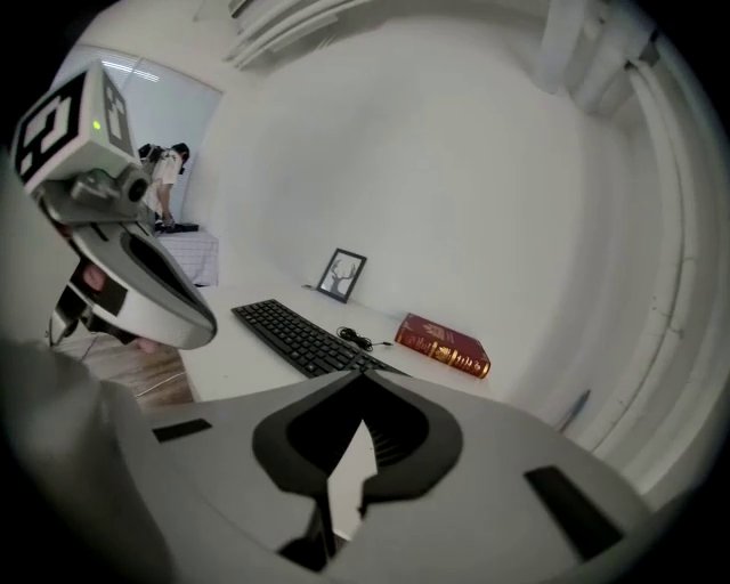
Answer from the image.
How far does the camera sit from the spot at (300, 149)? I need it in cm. Roughly 80.7 cm.
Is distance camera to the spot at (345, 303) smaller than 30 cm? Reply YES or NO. NO.
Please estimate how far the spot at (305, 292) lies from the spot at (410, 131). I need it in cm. Roughly 79.5 cm.
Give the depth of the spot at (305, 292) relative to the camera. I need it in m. Roughly 0.633 m.
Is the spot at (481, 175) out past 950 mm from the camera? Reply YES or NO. NO.
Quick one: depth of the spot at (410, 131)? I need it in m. Roughly 0.565 m.
